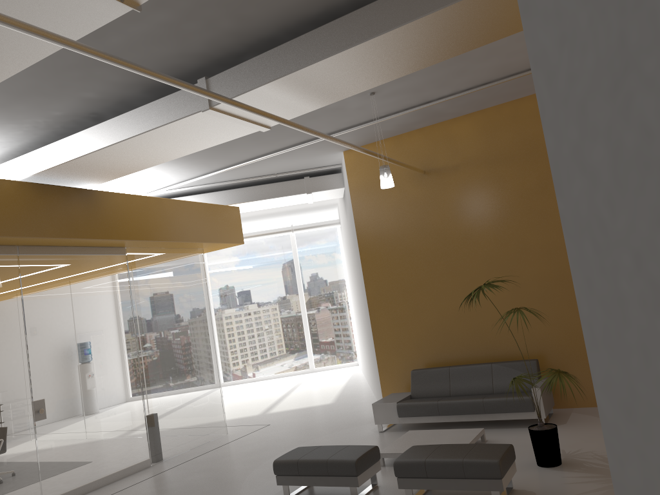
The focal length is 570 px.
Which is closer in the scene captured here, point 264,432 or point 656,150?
point 656,150

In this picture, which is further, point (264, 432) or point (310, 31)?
point (264, 432)

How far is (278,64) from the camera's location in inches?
205

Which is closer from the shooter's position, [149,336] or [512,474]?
[512,474]

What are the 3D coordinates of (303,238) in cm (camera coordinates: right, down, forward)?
(-83, -29, 1781)

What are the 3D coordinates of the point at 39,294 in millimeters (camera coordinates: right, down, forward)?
(-3765, 614, 7412)

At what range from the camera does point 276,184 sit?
10948mm

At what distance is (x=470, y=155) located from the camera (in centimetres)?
875

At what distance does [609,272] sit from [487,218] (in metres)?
7.49

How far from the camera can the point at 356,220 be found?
969 cm

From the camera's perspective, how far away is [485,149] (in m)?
8.63

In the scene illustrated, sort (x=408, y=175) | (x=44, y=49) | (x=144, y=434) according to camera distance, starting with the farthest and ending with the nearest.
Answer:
1. (x=408, y=175)
2. (x=144, y=434)
3. (x=44, y=49)

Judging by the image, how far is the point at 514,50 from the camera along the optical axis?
21.7 ft

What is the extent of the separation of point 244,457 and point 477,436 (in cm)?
332

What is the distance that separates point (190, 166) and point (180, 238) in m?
1.20

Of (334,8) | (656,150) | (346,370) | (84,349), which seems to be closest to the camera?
(656,150)

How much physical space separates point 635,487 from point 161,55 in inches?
207

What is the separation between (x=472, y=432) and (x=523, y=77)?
4.60 meters

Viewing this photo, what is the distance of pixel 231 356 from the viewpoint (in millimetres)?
17433

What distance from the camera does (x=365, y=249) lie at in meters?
9.60

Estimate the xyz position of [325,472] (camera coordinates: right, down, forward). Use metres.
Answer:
(-0.05, 2.24, 5.71)

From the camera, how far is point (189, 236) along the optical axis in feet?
30.5

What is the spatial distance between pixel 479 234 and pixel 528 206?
81cm
